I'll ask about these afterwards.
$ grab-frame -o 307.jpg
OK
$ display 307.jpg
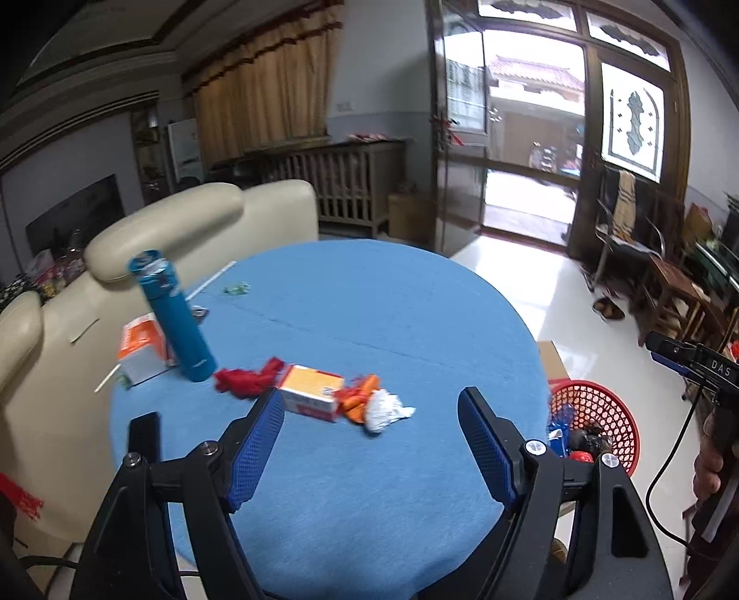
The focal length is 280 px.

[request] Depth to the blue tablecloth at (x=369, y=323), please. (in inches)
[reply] 20.9 inches.
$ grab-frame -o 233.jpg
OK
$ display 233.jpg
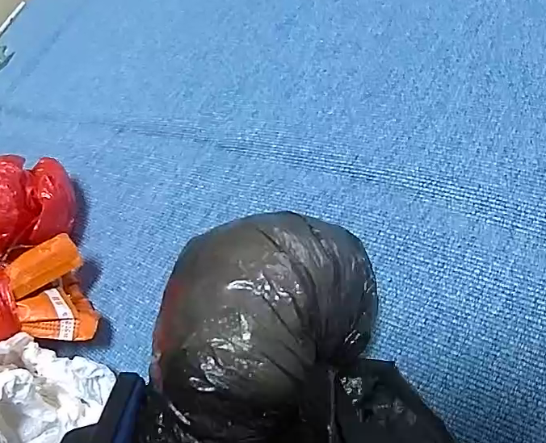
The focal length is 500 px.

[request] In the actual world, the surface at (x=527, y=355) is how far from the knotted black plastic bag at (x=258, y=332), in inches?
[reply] 2.6 inches.
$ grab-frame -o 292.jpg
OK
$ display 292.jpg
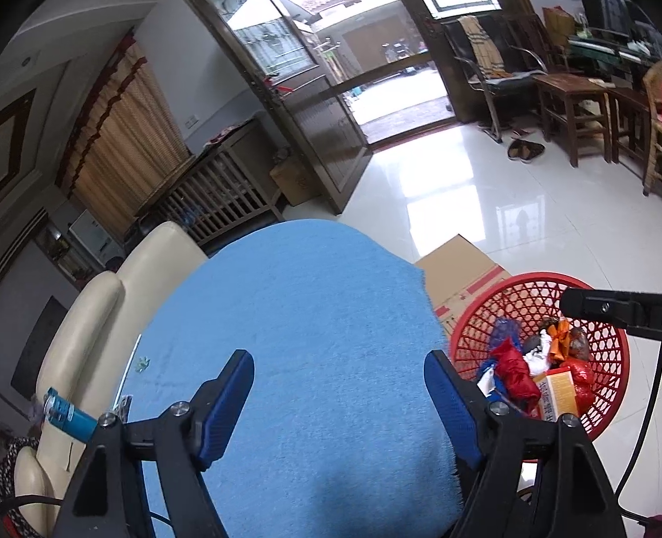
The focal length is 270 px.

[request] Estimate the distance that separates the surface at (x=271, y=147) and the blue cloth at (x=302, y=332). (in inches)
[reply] 89.5 inches.
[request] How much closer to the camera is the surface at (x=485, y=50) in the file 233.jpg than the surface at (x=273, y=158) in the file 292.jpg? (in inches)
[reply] 80.7 inches.
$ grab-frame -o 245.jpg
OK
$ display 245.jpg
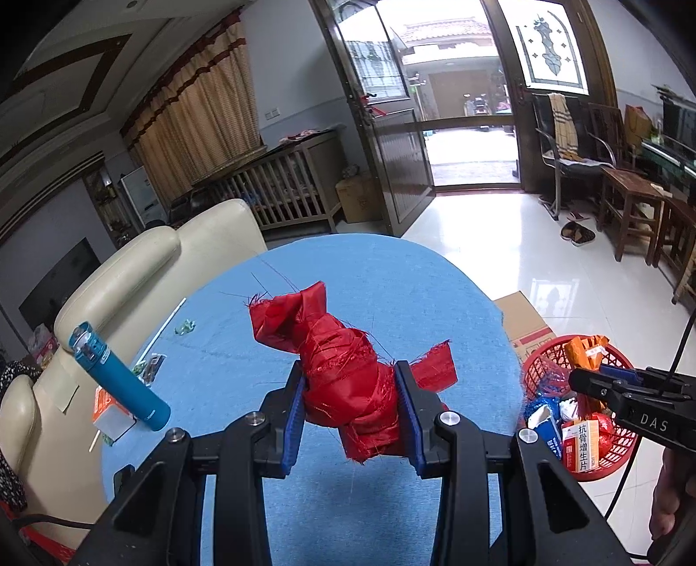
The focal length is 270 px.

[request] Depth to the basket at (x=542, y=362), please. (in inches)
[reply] 13.0 inches.
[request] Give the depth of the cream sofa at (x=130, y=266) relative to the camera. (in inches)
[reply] 23.2 inches.
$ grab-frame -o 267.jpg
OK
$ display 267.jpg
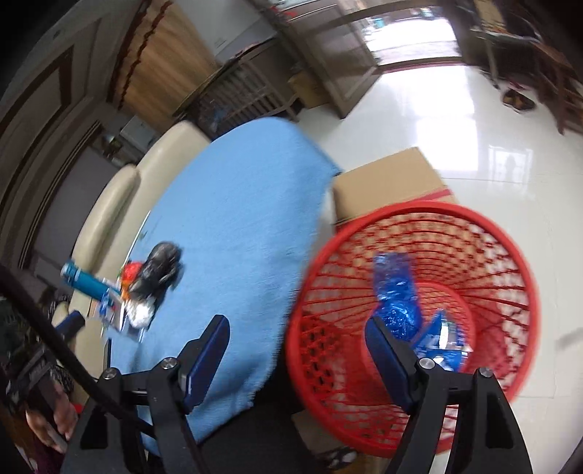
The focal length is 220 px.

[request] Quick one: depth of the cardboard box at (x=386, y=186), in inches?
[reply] 15.1 inches.
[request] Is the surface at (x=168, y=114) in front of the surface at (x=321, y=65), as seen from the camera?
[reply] No.
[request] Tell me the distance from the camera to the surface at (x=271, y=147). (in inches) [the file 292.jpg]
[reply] 88.4 inches.
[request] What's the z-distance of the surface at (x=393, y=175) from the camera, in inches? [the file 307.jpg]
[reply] 86.8 inches.
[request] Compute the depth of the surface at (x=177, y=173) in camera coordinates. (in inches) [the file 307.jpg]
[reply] 124.5 inches.
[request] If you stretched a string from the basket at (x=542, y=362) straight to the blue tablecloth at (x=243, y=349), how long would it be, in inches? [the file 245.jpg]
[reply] 20.4 inches.
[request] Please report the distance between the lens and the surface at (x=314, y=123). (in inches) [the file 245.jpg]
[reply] 89.9 inches.
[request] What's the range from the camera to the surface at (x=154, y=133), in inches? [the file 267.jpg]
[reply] 132.5 inches.
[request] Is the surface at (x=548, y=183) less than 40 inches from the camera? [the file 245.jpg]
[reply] No.
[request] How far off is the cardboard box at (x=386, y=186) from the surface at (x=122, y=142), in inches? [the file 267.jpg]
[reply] 197.8 inches.
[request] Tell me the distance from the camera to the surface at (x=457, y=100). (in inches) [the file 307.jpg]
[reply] 54.6 inches.
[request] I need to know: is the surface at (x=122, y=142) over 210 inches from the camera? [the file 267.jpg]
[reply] No.
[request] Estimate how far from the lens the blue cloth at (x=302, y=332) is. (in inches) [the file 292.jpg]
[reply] 14.4 inches.
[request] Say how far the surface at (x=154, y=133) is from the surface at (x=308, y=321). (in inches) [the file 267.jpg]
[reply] 195.2 inches.
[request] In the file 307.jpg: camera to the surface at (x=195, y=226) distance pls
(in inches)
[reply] 25.6 inches.
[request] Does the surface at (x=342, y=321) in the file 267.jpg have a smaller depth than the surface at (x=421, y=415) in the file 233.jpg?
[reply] No.
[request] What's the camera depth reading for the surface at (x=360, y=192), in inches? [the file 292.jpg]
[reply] 75.9 inches.
